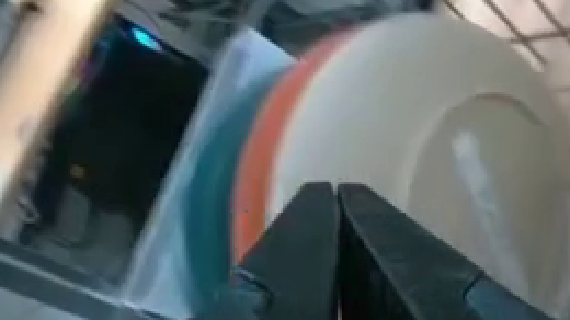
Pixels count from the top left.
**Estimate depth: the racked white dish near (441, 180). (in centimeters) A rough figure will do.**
29cm

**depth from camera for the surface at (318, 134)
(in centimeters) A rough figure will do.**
28cm

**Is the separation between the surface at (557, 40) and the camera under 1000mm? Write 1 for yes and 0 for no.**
1

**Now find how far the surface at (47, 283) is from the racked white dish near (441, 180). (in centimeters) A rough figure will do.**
193cm

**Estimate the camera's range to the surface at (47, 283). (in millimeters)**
2040mm

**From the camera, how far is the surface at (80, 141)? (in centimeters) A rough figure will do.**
229cm

